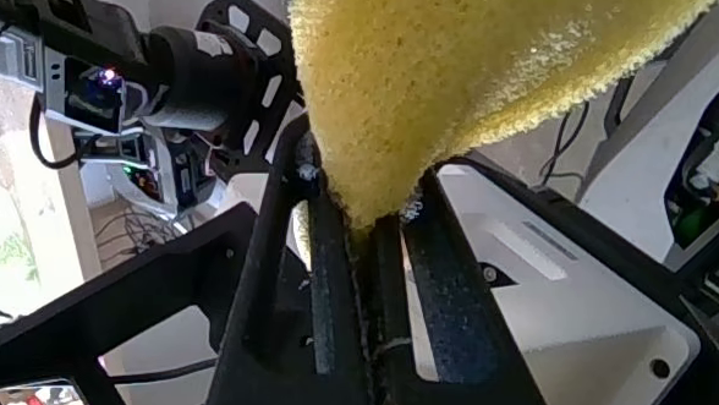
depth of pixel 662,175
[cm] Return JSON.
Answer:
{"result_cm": 117.2}
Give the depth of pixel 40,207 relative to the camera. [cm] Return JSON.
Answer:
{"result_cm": 149.5}
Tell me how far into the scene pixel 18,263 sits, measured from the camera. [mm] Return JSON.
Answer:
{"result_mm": 1700}
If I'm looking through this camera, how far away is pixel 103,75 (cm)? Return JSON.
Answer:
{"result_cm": 53.7}
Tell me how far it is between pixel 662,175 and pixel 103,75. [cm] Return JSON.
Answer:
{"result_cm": 87.4}
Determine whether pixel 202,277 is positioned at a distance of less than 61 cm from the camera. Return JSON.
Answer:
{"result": true}
